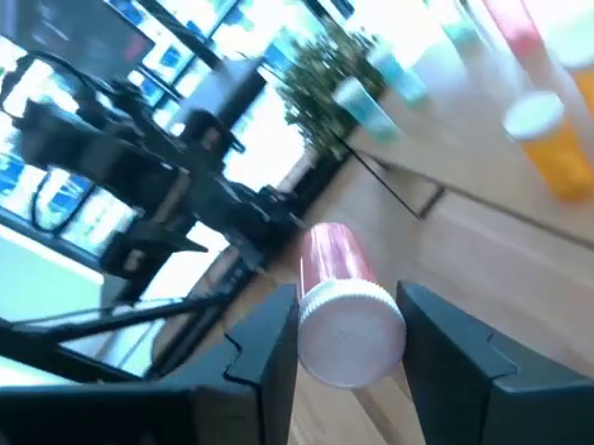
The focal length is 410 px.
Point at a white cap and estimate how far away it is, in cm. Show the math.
Pixel: (350, 317)
Edges: (351, 280), (351, 387)
Apparent size = 387 - 280 = 107 px
Actual size ≈ 2.6 cm
Depth = focal length * actual size / apparent size = 410 * 2.6 / 107 = 10.0 cm
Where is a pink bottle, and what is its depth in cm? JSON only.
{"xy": [508, 23], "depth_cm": 31.1}
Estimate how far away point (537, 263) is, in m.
0.380
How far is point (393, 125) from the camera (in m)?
0.388
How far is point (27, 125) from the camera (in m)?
0.385
